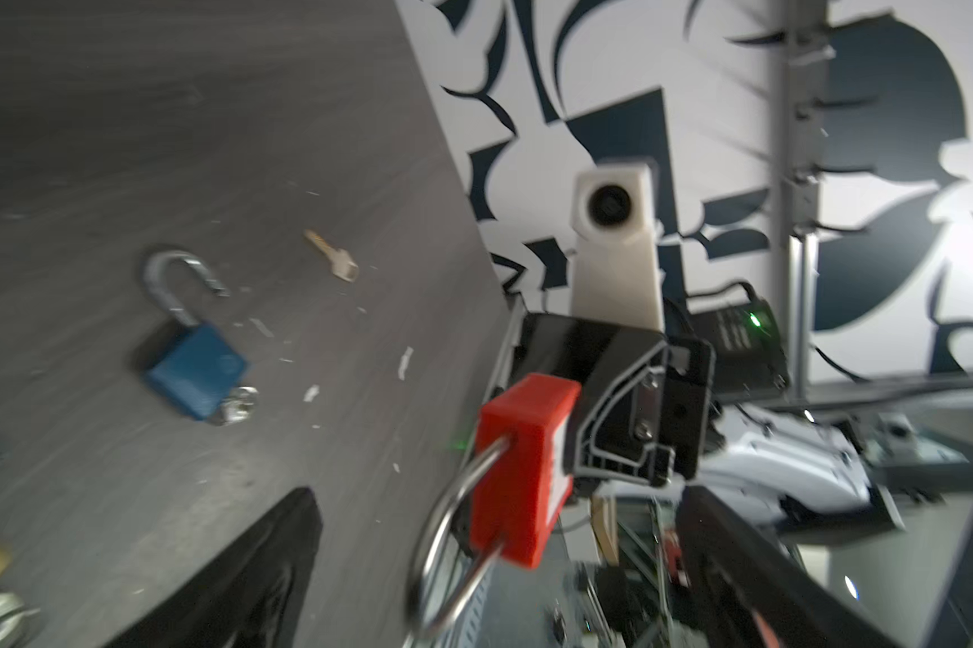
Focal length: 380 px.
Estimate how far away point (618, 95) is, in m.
0.52
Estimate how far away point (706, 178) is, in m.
0.55
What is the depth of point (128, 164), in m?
0.19
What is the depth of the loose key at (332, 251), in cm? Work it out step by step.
Actual size ≈ 4.4 cm
Edges: (320, 235), (354, 280)
Size in pixels = √((354 − 320)² + (280 − 235)²) = 56 px
Distance from the camera = focal length × actual size ÷ size in pixels = 380 × 4.4 ÷ 56 = 29.9 cm
